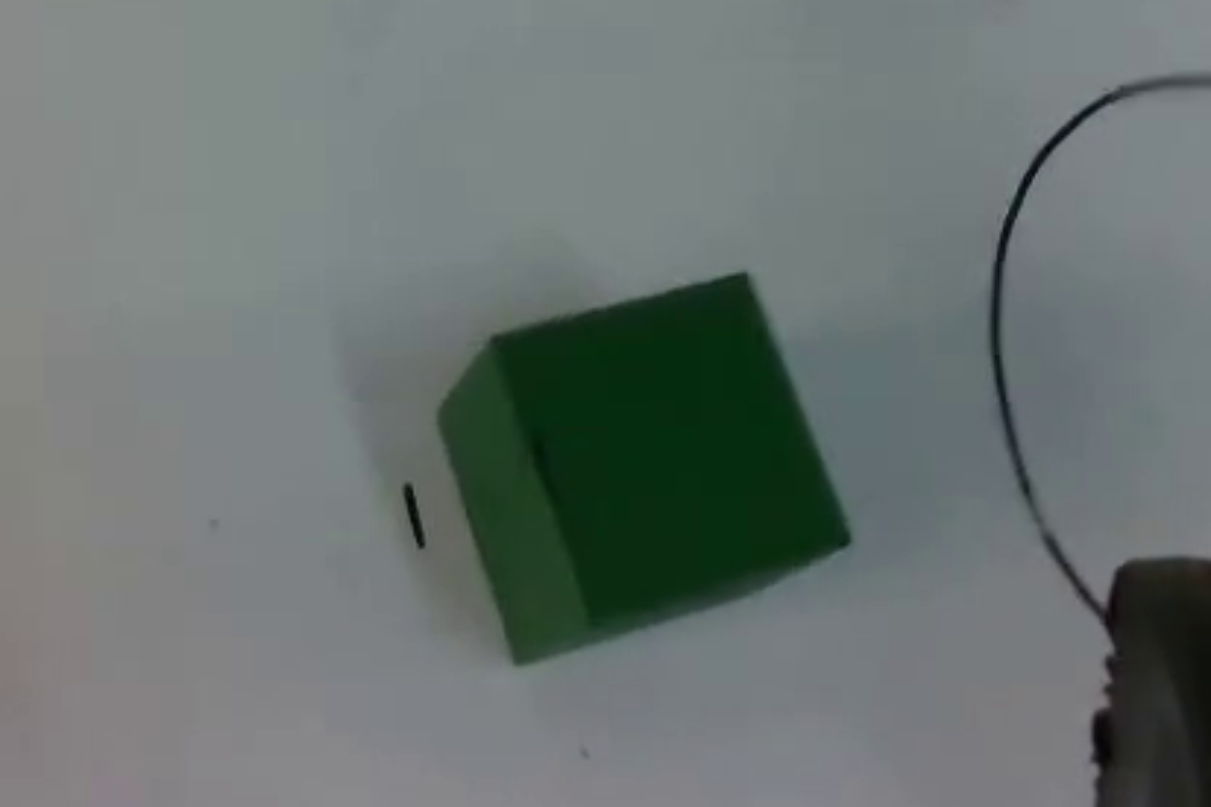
the green cube physical width ... 6.4 cm
nearest to cam (the green cube|the circle) ... the green cube
the circle at pixel (x=998, y=347) to the green cube at pixel (x=646, y=465) dist ... 11.7 cm
